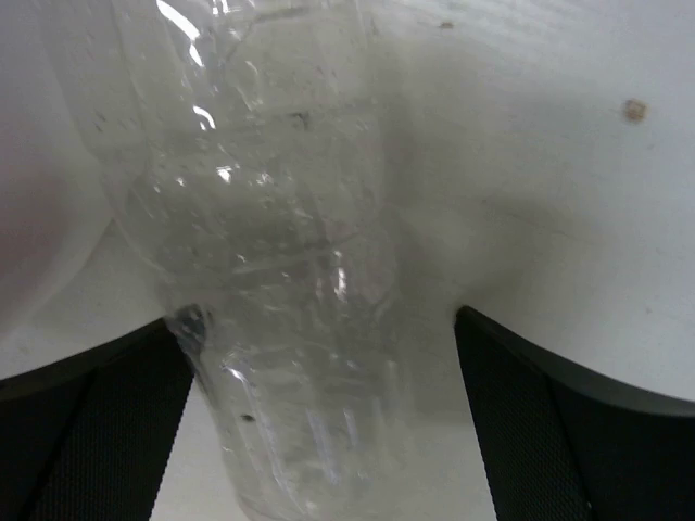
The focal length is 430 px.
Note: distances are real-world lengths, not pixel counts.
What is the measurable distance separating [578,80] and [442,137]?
0.037m

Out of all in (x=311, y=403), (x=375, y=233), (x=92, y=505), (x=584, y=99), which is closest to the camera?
(x=92, y=505)

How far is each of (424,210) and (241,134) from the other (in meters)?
0.059

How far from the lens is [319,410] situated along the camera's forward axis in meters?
0.164

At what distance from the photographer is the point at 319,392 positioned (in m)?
0.161

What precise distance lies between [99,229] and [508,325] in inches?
6.01

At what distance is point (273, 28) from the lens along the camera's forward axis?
11.3 cm

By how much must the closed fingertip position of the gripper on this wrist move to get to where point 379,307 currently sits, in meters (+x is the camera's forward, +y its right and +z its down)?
(0.001, 0.018, -0.002)

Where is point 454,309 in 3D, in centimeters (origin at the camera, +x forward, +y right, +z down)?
(14.8, 3.7, 1.5)

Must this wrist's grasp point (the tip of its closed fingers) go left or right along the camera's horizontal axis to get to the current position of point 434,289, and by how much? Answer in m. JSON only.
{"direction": "right", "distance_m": 0.036}

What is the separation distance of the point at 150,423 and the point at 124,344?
0.023 meters

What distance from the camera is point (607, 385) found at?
80 millimetres

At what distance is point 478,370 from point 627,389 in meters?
0.048

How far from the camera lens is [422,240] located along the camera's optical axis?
13.7 centimetres

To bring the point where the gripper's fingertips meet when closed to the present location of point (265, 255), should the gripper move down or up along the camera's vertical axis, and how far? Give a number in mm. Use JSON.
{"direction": "up", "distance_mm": 20}

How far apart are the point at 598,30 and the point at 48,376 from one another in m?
0.148

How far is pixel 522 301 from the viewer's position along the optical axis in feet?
0.466

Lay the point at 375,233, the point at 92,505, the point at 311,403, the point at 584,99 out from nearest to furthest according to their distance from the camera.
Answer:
the point at 92,505 < the point at 584,99 < the point at 375,233 < the point at 311,403

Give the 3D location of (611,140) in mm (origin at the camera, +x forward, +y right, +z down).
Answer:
(115, 72, -35)

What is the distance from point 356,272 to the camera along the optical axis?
143 millimetres

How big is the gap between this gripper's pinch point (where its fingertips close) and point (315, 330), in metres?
0.008

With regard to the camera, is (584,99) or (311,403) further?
(311,403)

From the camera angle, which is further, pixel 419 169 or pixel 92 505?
pixel 419 169

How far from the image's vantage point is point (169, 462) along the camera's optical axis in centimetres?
21.8

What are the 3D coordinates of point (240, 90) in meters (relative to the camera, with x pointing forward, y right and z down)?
(0.119, -0.030, -0.050)

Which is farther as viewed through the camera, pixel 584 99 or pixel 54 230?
pixel 54 230

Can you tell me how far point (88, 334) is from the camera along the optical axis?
0.603 feet
